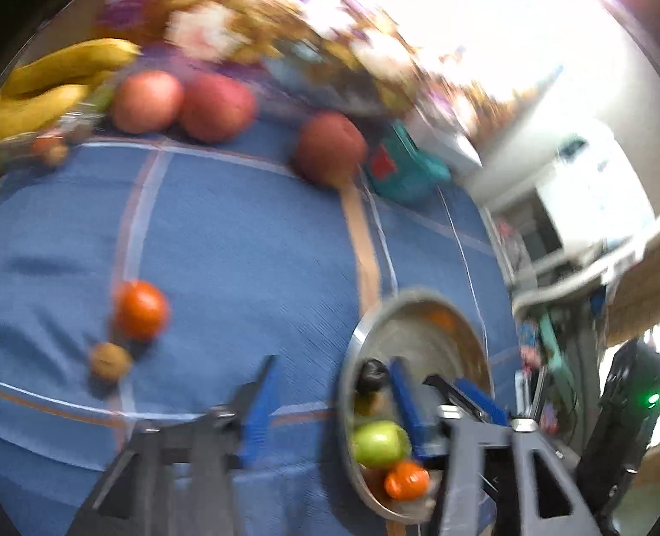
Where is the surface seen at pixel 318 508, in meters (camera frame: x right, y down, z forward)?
(-0.010, 0.188, 0.141)

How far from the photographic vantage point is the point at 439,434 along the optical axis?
0.213 ft

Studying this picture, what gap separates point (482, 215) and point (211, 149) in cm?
65.5

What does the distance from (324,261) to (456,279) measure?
234mm

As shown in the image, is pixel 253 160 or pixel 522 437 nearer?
pixel 522 437

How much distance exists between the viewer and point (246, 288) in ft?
0.629

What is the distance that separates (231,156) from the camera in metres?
0.235

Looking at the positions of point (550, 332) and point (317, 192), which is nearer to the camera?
point (317, 192)

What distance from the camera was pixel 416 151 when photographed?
281 mm

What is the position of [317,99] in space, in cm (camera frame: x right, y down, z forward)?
(-1.5, -21.3, 27.9)

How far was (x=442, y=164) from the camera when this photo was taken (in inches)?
12.01

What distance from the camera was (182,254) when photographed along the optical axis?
0.175 m

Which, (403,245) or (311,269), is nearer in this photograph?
(311,269)

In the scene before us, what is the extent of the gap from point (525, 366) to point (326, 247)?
0.496m

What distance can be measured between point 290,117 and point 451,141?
20.2cm

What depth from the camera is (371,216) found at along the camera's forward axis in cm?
30.3

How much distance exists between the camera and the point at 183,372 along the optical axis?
14.4 centimetres

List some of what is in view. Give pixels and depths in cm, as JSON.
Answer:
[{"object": "small brown fruit", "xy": [111, 361], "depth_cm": 10.8}, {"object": "dark plum", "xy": [372, 375], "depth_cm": 18.4}]
